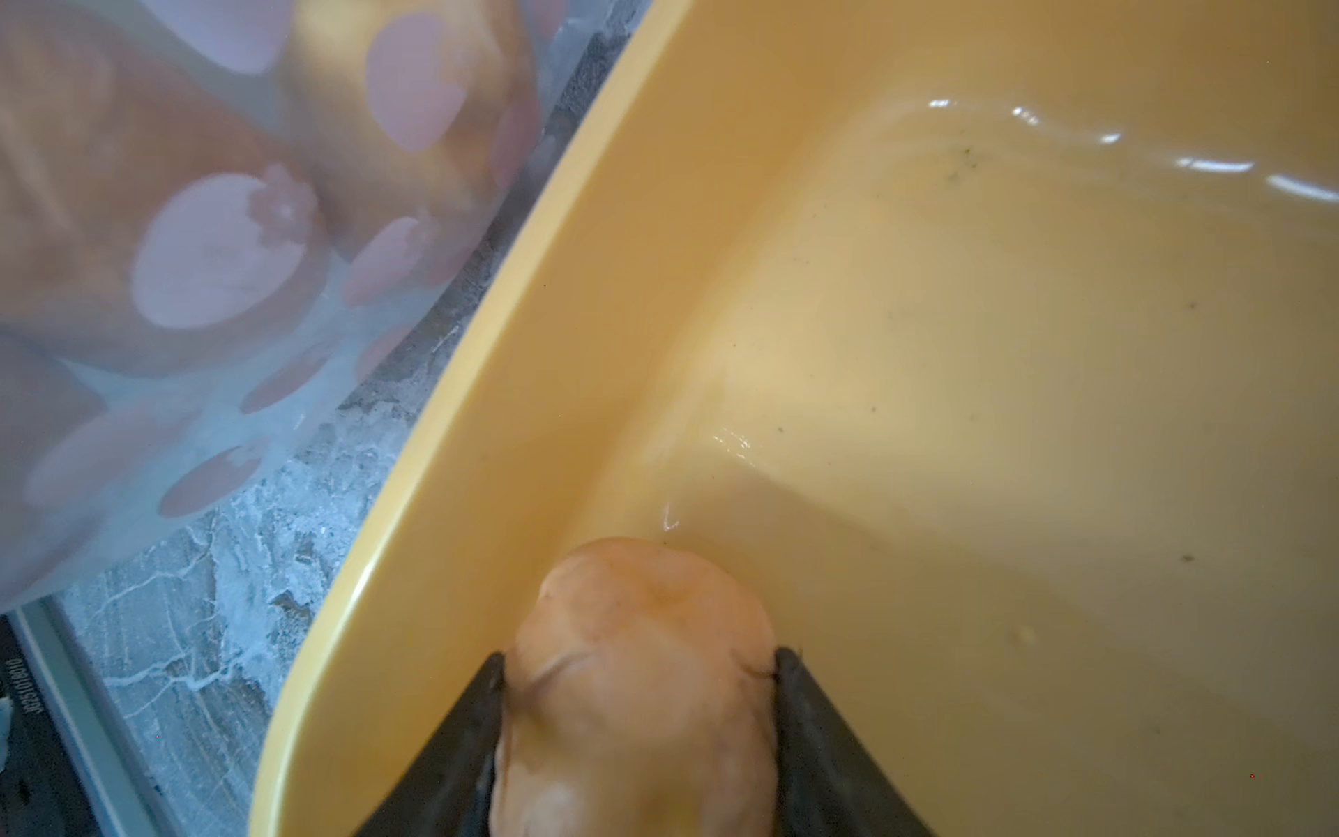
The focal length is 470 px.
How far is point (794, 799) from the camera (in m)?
0.077
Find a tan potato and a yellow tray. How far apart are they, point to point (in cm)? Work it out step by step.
Tan potato: at (639, 730), depth ≈ 7.5 cm
Yellow tray: at (904, 333), depth ≈ 11.2 cm
Gap across the image ≈ 9.1 cm
Depth gap = 11.2 - 7.5 = 3.7 cm
Total distance = √(gap across the image² + depth gap²) = √(9.1² + 3.7²) = 9.8 cm
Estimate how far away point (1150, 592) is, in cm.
9.3
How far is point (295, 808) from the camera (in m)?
0.089
